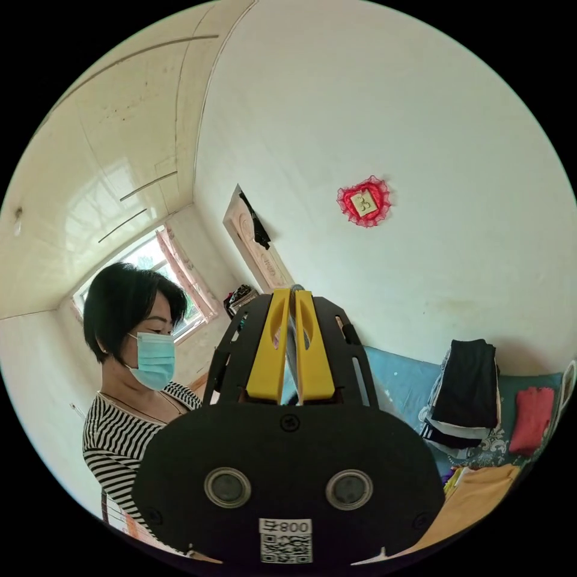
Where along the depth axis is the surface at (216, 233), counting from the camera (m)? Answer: 3.263 m, roughly.
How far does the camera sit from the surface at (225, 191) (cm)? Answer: Approximately 191.3 cm.
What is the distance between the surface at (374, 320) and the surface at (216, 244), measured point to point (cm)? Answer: They're about 372.7 cm apart.
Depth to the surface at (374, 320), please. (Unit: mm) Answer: Close to 1322 mm.
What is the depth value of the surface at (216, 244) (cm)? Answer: The camera is 368.9 cm from the surface at (216, 244).
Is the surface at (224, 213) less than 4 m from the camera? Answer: yes
